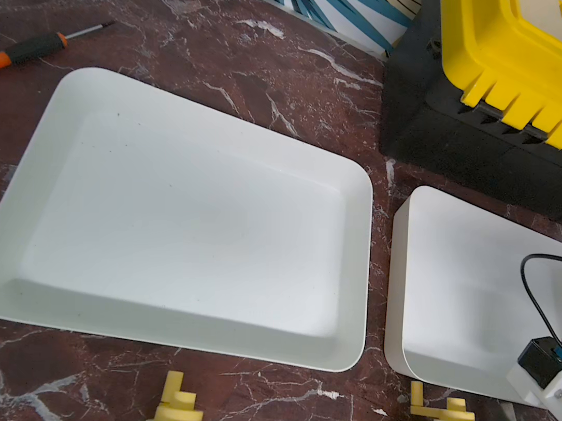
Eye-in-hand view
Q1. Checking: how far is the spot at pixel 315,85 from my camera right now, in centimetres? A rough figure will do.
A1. Close to 42 centimetres.

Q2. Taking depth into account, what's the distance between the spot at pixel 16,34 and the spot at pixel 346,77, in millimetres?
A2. Best guess: 328 millimetres.

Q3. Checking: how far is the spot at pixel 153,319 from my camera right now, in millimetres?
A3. It's about 272 millimetres away.

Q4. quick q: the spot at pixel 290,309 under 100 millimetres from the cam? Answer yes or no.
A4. no

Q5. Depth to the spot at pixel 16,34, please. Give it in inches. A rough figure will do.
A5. It's about 13 inches away.

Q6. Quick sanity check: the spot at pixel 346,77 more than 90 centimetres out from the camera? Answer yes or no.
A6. no

